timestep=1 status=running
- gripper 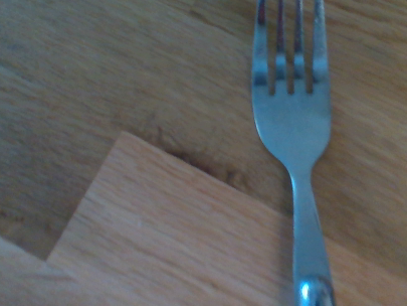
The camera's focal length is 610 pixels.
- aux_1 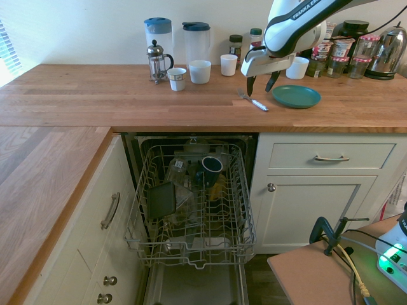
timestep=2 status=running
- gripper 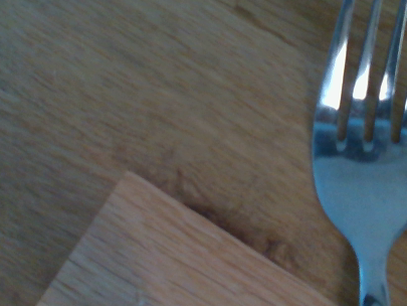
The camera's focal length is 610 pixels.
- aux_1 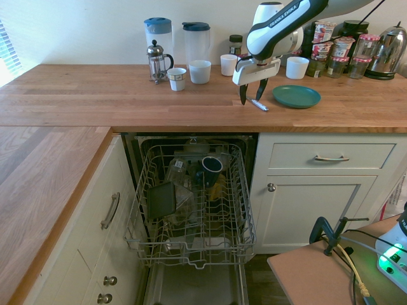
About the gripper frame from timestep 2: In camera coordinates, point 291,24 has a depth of 0.153 meters.
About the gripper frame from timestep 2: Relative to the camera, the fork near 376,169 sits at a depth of 0.147 meters.
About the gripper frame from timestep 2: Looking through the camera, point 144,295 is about 0.148 meters away.
